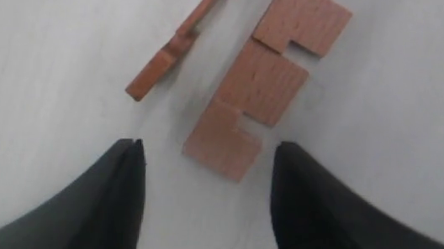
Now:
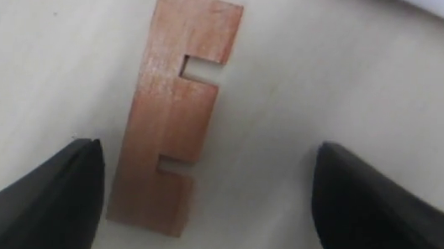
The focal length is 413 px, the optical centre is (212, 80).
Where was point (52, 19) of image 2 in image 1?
out of view
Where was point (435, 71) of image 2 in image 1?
out of view
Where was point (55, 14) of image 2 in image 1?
out of view
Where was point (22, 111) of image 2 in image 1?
out of view
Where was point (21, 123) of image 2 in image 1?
out of view
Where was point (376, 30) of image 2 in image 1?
out of view
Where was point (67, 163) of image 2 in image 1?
on the gripper
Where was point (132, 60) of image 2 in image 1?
out of view
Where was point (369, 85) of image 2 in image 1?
out of view
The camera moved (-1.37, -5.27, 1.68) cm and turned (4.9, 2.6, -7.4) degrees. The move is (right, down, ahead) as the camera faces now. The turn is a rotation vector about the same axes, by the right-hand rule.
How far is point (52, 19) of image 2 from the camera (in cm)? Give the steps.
Same point in image 1: out of view, so can't triangulate
Depth by eye ≈ 12.6 cm
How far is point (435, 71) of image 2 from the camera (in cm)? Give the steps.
Same point in image 1: out of view, so can't triangulate
Depth by eye ≈ 12.0 cm
